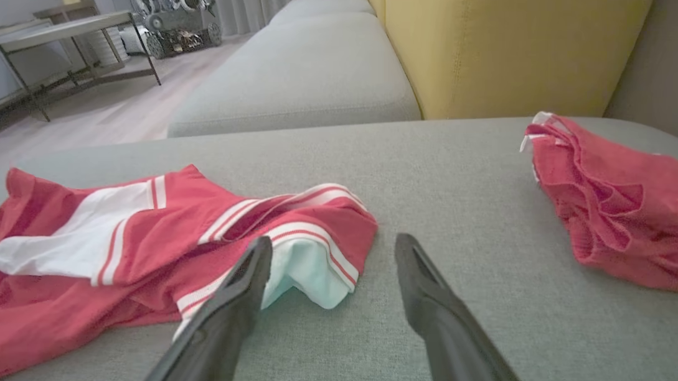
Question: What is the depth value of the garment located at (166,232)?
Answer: The camera is 8.3 inches from the garment located at (166,232).

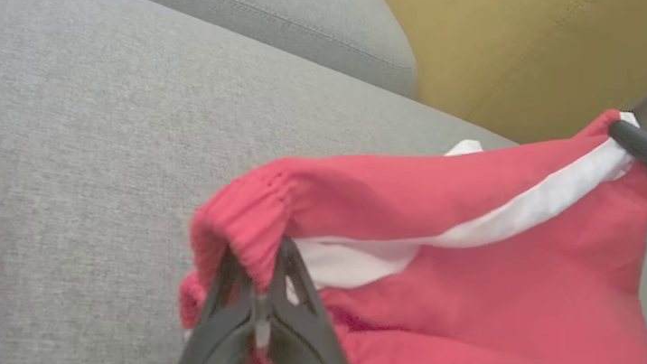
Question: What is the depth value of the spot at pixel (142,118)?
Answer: The camera is 8.6 inches from the spot at pixel (142,118).

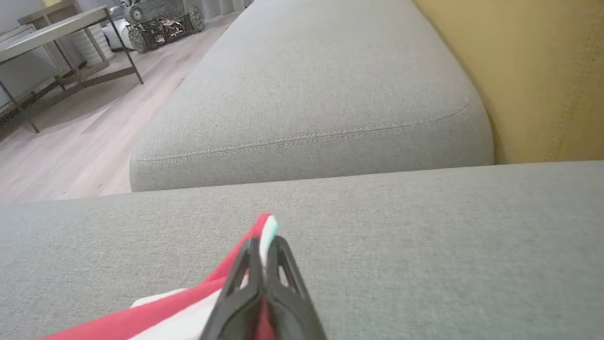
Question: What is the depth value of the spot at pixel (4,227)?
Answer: The camera is 13.5 inches from the spot at pixel (4,227).

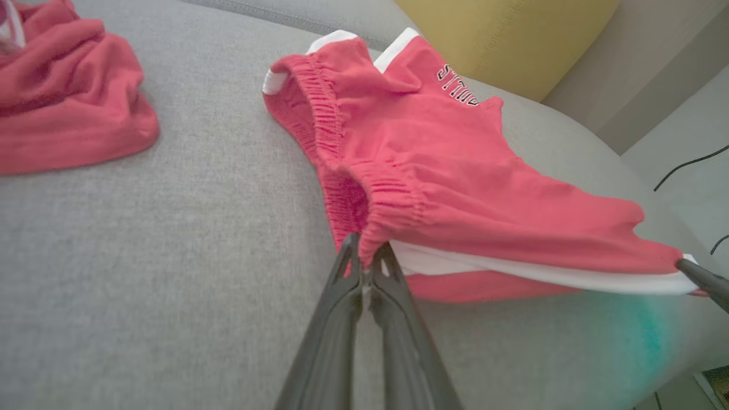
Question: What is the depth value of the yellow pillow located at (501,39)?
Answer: The camera is 23.3 inches from the yellow pillow located at (501,39).

